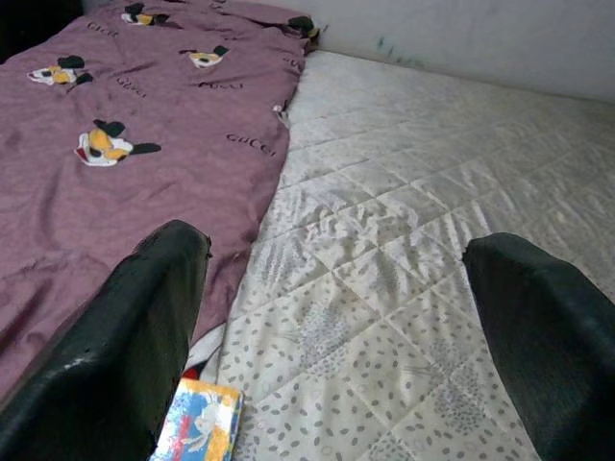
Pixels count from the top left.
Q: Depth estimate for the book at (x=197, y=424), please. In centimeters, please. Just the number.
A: 34.2
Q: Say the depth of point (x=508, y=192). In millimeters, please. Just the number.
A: 774
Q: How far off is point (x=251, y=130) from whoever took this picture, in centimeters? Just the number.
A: 74.8
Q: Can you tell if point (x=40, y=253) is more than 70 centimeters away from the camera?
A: no
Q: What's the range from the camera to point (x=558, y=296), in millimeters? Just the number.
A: 67
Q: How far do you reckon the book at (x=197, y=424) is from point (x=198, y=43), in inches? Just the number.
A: 38.1
